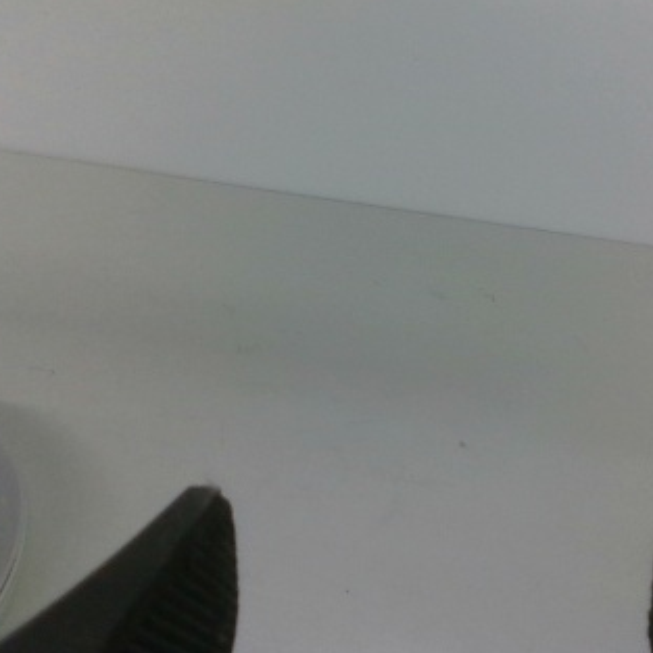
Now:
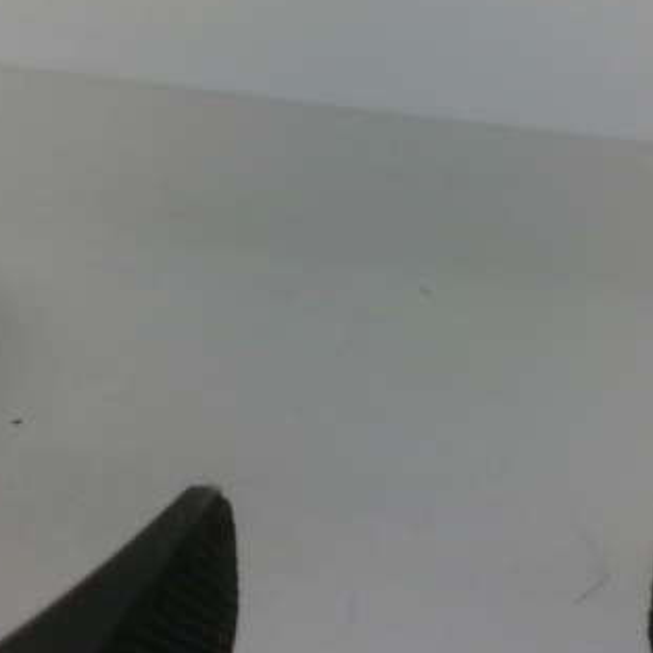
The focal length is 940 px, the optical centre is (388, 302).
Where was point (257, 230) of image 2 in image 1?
[312, 379]
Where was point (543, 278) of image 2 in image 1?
[570, 438]
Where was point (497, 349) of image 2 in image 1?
[524, 526]
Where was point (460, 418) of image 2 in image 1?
[487, 608]
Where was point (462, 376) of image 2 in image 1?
[491, 559]
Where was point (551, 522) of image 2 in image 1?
out of view
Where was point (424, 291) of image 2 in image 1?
[461, 455]
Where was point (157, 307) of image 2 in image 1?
[224, 474]
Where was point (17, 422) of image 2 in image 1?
hidden
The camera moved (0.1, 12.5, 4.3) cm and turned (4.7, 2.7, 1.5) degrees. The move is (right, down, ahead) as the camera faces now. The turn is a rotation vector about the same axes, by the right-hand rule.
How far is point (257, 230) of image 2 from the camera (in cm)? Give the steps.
In image 1: (312, 379)
Lens distortion: small
With the camera's turn undone = (312, 379) rotated by (-4.7, -2.7, -1.5) degrees = (269, 460)
Shift in y = 460 - 230 = 230 px
Pixels from centre = 460 - 302 = 158 px
Depth = (focal length * move down - pixels from centre * move ahead) / shift = (940 * 12.5 - 158 * 4.3) / 230 = (11750 - 679.4) / 230 = 11070.6 / 230 = 48.1 cm
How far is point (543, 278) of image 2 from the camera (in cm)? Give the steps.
In image 1: (570, 438)
Lens distortion: small
With the camera's turn undone = (570, 438) rotated by (-4.7, -2.7, -1.5) degrees = (531, 512)
Shift in y = 512 - 278 = 234 px
Pixels from centre = 512 - 302 = 210 px
Depth = (focal length * move down - pixels from centre * move ahead) / shift = (940 * 12.5 - 210 * 4.3) / 234 = (11750 - 903) / 234 = 10847 / 234 = 46.4 cm
